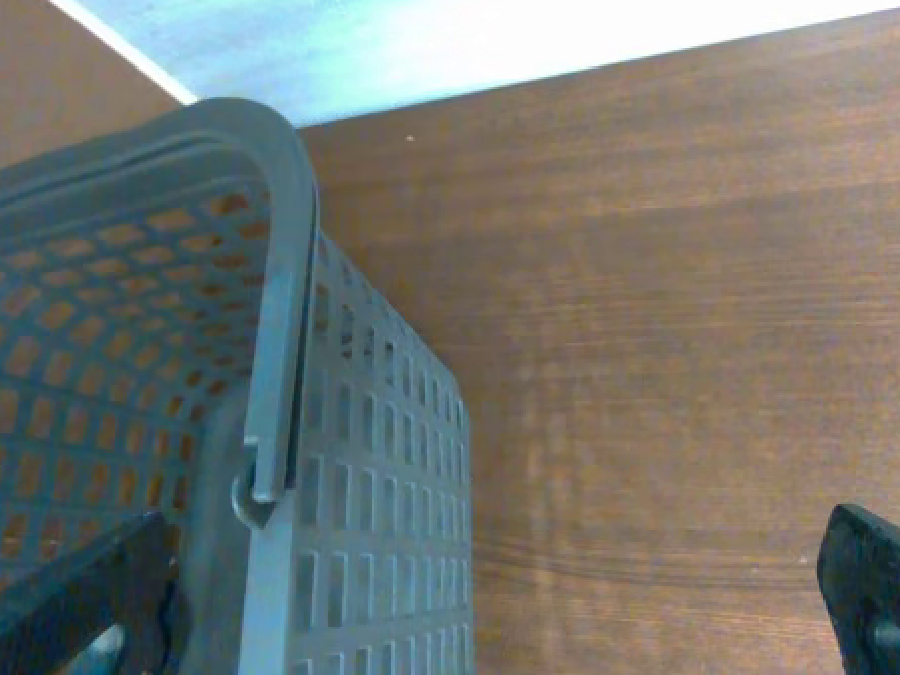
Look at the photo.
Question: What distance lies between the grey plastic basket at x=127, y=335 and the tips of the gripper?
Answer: Roughly 422 mm.

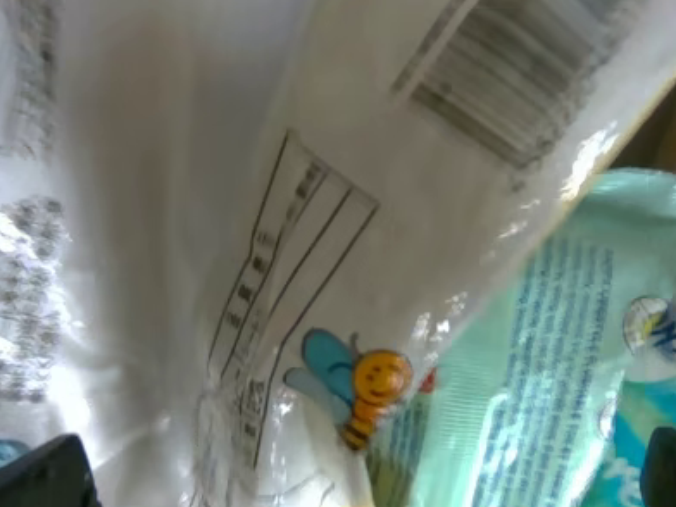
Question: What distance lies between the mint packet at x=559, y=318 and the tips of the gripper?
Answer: Roughly 42 mm.

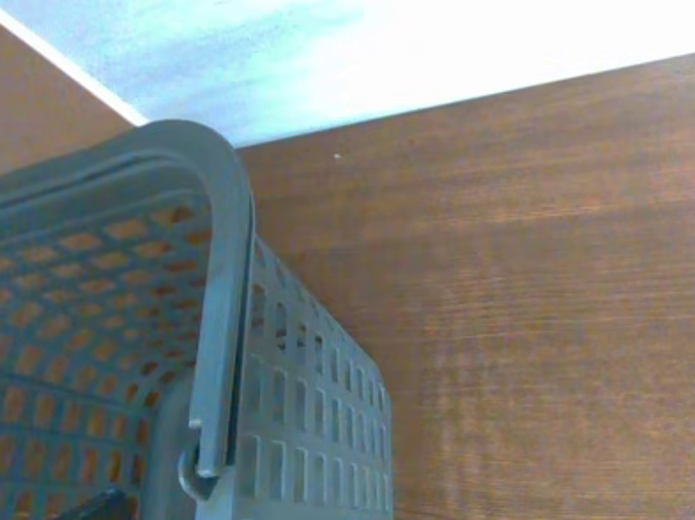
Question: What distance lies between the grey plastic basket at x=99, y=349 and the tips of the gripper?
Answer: Roughly 434 mm.

